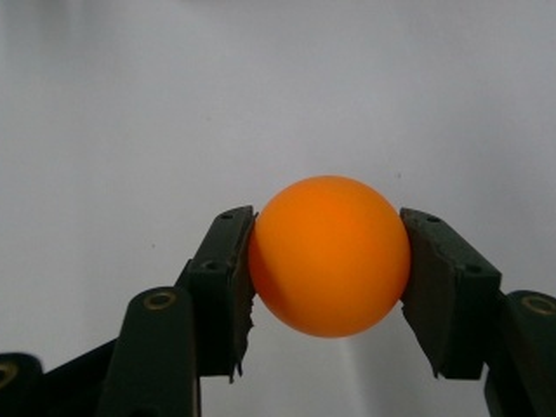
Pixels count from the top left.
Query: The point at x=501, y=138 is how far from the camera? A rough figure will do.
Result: 0.18 metres.
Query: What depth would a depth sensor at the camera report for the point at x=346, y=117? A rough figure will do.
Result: 0.19 metres.
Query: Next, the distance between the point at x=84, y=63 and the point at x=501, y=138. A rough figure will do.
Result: 0.23 metres.
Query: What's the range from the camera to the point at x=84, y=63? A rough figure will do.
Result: 0.23 metres.
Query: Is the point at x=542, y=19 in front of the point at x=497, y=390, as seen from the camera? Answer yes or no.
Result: No.
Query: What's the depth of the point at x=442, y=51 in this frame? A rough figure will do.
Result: 0.20 metres.
